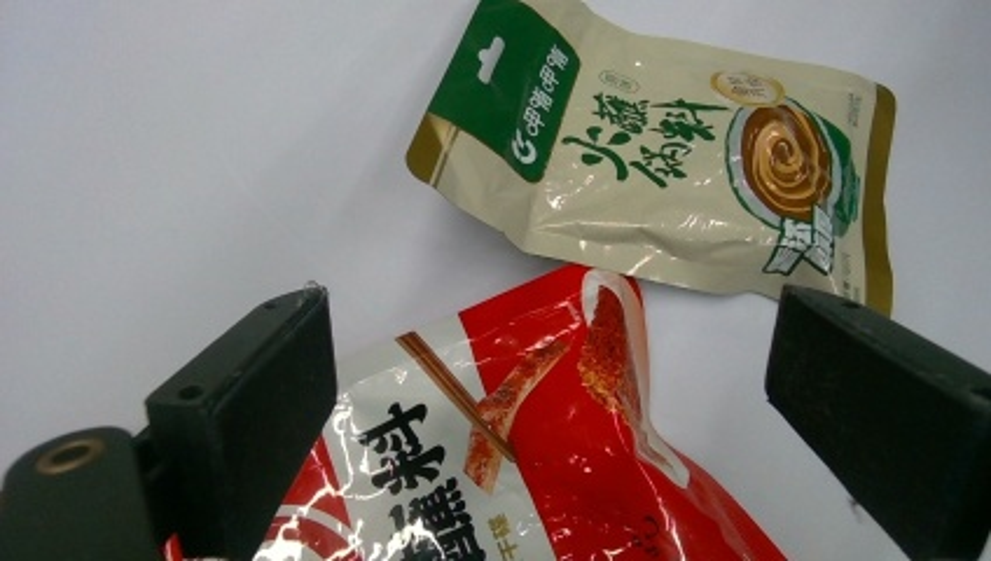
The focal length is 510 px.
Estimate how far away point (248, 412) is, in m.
0.064
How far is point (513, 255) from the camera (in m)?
0.196
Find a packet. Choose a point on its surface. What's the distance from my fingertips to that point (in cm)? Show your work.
Where the fingertips would meet: pixel (539, 314), depth ≈ 11.4 cm
Packet: pixel (669, 160), depth ≈ 19.3 cm
Ahead = object depth − fingertip depth = 19.3 − 11.4 = 7.9 cm
Right of the fingertips ≈ 5.7 cm
Down from the fingertips ≈ -5.4 cm
Distance = √(ahead² + right² + down²) = √(7.9² + 5.7² + (-5.4)²) = 11.1 cm
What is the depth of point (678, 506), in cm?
14.1
